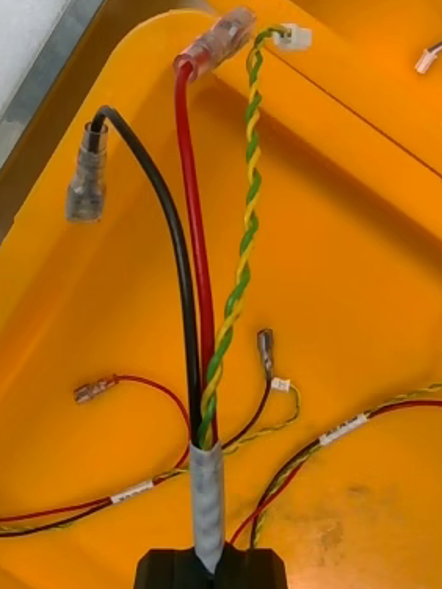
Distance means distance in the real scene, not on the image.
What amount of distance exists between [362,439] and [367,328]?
53mm

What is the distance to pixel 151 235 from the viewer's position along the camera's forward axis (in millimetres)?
271

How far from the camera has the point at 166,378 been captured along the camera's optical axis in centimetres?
28.8

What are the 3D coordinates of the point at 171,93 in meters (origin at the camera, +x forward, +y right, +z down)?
(0.206, -0.017, -0.068)

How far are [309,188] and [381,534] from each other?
168 mm

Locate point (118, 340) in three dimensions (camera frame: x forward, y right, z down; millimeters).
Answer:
(286, -47, 21)

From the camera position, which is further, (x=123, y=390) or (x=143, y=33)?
(x=123, y=390)

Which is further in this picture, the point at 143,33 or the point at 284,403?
the point at 284,403

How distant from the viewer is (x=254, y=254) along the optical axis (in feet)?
0.88

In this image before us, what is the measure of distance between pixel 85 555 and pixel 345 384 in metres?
0.16

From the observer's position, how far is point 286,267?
0.27 metres

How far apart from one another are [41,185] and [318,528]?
207mm

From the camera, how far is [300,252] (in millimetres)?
265

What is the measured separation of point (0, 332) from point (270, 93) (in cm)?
12.4

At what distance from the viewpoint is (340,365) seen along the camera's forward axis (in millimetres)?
277

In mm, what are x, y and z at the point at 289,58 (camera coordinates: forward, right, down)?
(185, 21, -72)

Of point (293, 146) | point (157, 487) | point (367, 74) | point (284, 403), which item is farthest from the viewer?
point (157, 487)

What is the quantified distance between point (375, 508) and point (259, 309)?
0.363 ft

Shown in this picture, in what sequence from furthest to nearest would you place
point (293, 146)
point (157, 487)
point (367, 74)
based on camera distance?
point (157, 487) > point (293, 146) > point (367, 74)

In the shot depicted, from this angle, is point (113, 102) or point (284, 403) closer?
point (113, 102)

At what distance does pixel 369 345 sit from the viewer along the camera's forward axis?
0.27 metres

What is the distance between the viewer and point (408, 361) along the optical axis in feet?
0.89

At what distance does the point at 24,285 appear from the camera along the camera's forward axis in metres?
0.21
